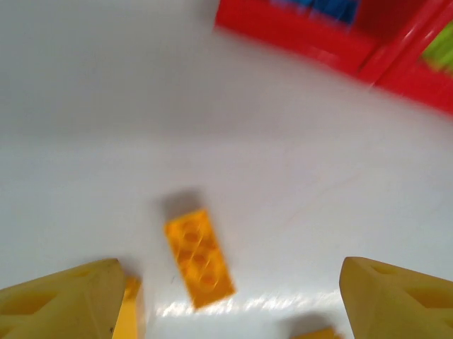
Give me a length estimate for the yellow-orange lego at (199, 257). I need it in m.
0.061 m.

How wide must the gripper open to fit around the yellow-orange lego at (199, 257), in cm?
3.0 cm.

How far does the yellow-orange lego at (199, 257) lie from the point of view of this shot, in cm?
18.9 cm.

